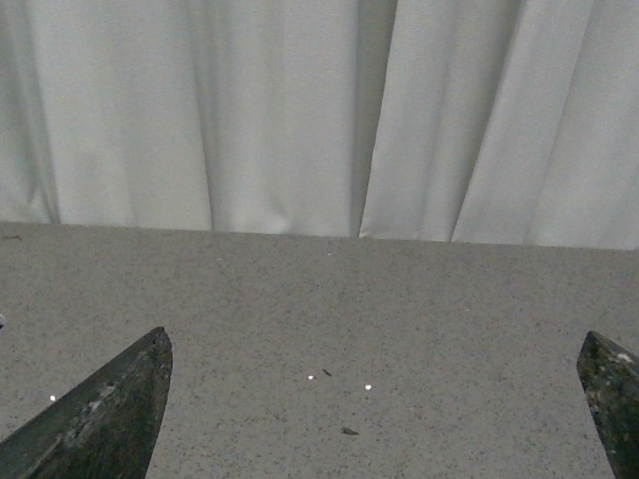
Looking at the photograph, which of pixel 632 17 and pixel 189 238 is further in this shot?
pixel 189 238

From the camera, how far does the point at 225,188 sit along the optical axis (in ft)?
2.099

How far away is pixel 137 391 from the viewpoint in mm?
82

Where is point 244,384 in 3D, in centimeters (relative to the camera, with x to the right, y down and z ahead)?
(-6.8, 13.0, 43.8)

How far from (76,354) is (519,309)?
0.468 metres

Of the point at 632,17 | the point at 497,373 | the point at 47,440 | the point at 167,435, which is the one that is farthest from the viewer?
the point at 632,17

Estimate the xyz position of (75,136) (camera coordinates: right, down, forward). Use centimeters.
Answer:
(-29.3, -12.3, 59.2)

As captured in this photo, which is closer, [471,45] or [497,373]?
[497,373]

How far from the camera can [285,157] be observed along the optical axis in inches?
23.92

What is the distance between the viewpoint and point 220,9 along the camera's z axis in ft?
1.733

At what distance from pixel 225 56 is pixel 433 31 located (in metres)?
0.228

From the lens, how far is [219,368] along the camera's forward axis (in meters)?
0.453

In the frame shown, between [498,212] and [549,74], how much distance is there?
0.585 feet

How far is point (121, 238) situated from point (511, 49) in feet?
1.689

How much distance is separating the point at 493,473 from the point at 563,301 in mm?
267

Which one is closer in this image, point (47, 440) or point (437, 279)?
point (47, 440)

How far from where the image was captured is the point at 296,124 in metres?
0.578

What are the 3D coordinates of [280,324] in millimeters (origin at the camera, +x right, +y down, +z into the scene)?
(-40, 88, 507)

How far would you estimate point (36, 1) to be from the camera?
51.5 centimetres

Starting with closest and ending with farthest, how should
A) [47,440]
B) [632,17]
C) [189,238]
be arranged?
1. [47,440]
2. [632,17]
3. [189,238]

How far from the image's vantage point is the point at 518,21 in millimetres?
513

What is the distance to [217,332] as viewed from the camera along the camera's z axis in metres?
0.493

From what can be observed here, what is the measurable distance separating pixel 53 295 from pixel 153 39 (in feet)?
0.975
